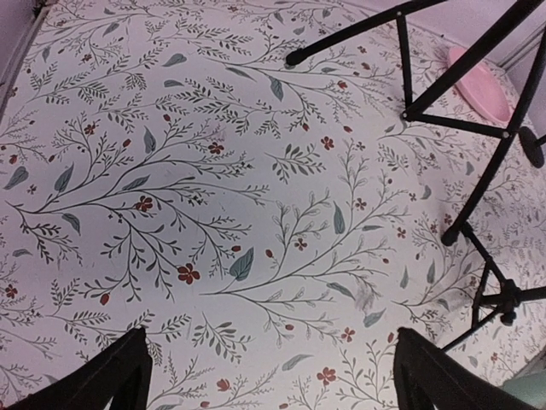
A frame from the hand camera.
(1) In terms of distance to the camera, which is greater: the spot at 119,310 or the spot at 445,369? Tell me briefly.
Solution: The spot at 119,310 lies farther out.
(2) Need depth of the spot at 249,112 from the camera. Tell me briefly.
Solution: Estimated at 12.3 inches.
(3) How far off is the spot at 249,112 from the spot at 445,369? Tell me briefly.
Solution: Best guess: 11.8 inches.
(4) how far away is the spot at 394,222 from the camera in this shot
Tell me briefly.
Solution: Approximately 12.4 inches.
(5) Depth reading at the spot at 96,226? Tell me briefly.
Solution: Looks like 9.2 inches.
